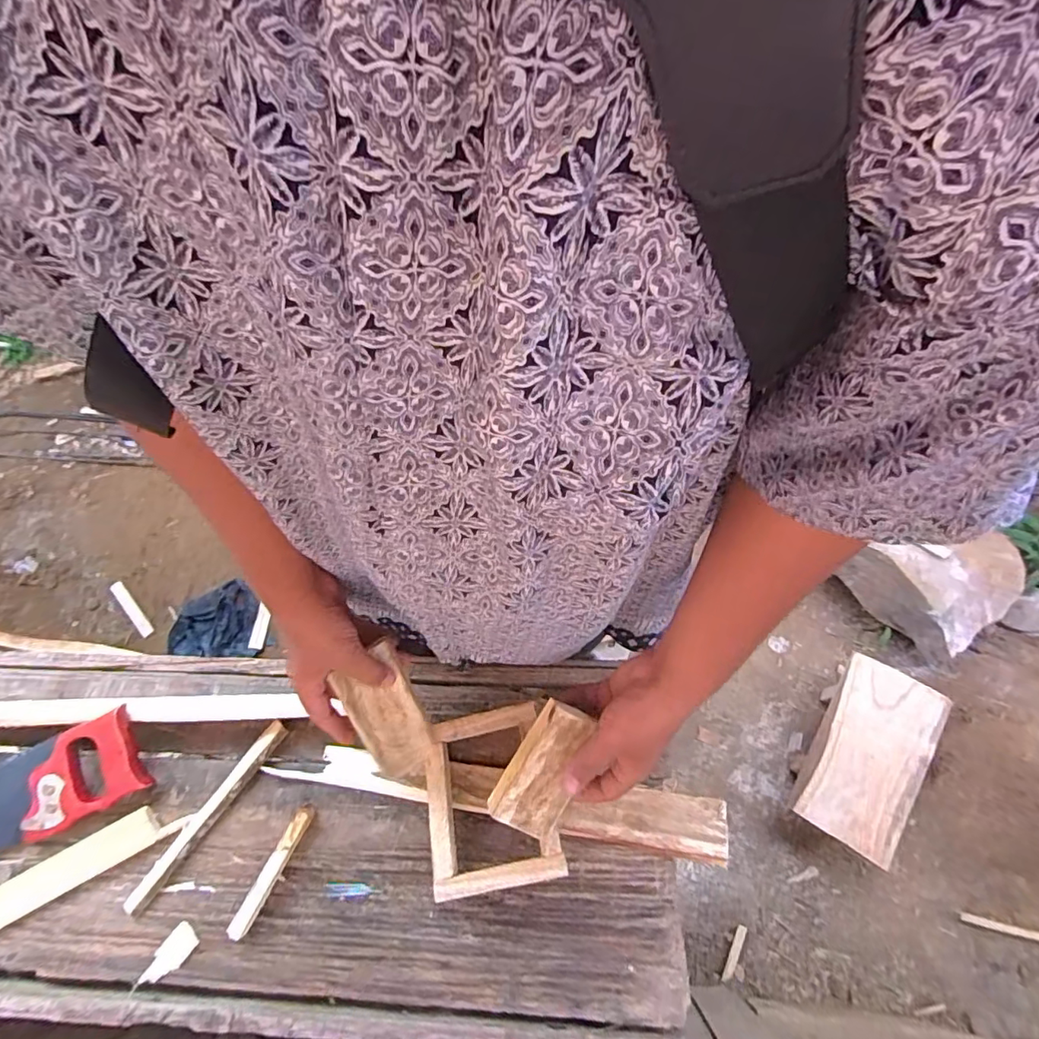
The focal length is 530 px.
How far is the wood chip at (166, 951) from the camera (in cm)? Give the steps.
Edges: (188, 922), (135, 986)
Physical span: about 8.2 cm
Apparent span = sqrt((188 - 135)^2 + (986 - 922)^2) = 83 px
Depth = focal length * physical span / apparent span = 530 * 8.2 / 83 = 52.4 cm
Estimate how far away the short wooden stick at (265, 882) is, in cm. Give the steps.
Edges: (310, 808), (231, 940)
Physical span: about 15.5 cm
Apparent span = sqrt((310 - 231)^2 + (940 - 808)^2) = 154 px
Depth = focal length * physical span / apparent span = 530 * 15.5 / 154 = 53.3 cm
